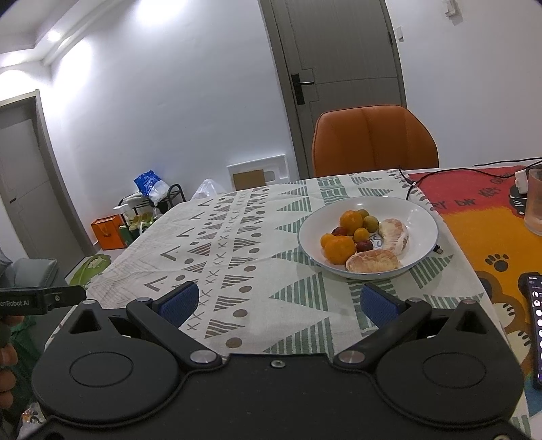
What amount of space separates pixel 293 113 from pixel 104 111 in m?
1.77

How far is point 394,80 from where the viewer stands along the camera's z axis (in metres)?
1.49

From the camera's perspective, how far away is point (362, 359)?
0.176 feet

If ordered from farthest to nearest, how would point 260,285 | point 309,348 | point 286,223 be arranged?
point 286,223 → point 260,285 → point 309,348

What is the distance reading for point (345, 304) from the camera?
28.7 cm

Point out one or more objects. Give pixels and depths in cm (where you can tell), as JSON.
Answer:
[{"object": "phone", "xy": [535, 330]}, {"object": "translucent cup", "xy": [534, 201]}, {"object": "red tablecloth", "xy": [474, 200], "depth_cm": 41.9}]

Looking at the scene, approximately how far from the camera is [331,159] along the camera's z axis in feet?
2.74

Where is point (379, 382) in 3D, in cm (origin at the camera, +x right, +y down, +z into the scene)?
(2.2, 3.5, 4.4)

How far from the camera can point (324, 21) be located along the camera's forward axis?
1350mm

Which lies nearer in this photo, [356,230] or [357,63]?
[356,230]

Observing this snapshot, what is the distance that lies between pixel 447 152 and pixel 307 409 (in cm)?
152.5

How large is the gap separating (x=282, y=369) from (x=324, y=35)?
6.405ft

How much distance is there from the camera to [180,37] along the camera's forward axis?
1.47 meters

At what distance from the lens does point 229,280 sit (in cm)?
37.7

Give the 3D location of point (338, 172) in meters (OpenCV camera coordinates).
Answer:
(0.206, -0.177, 0.844)

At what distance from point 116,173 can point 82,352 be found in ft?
8.59

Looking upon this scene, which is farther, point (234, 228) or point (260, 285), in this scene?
point (234, 228)

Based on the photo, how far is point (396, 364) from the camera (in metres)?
0.05
